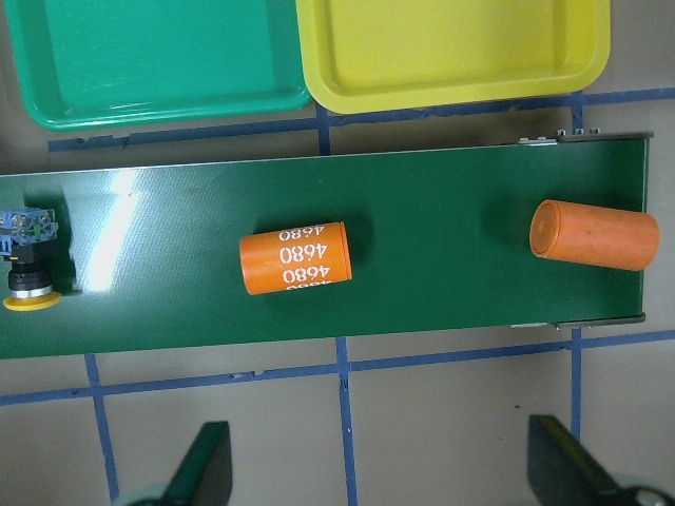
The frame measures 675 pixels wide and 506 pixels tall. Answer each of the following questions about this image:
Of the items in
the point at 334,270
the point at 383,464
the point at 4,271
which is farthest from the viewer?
the point at 383,464

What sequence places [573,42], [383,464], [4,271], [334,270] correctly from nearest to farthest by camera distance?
[334,270]
[4,271]
[573,42]
[383,464]

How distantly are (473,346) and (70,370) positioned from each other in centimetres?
40.1

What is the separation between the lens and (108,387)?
0.487m

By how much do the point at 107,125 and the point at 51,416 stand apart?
29.8cm

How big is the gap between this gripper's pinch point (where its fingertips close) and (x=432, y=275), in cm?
25.6

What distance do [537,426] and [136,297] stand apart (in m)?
0.343

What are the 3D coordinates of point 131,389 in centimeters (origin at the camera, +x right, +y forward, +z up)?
(-20.8, 48.9, -13.6)

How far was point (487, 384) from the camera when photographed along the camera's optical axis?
503 mm

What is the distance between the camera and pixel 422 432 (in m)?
0.510

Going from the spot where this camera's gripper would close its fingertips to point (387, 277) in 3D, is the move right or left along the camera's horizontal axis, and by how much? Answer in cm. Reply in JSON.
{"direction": "right", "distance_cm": 2.8}

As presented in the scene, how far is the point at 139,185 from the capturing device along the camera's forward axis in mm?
384

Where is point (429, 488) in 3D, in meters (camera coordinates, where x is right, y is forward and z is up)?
(0.096, 0.523, -0.252)

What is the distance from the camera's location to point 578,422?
0.516 metres

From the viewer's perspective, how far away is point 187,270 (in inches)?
15.65

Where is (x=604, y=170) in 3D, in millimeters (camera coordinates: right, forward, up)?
(215, 397, 67)

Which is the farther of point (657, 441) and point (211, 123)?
point (657, 441)

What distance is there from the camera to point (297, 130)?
44.8cm

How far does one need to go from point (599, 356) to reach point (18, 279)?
0.535 meters

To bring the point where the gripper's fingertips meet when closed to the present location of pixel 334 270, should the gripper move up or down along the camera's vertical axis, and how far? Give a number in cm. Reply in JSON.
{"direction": "up", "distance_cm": 4.5}

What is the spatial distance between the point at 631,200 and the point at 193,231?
0.358m

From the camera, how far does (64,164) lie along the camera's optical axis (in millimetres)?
445

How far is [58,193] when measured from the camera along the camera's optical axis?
38.4cm

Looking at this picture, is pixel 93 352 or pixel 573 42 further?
pixel 573 42

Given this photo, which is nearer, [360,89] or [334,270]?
[334,270]

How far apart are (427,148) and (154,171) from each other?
24.0cm

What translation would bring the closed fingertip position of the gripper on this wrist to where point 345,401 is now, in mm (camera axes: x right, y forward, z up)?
(-6, 339, -93)
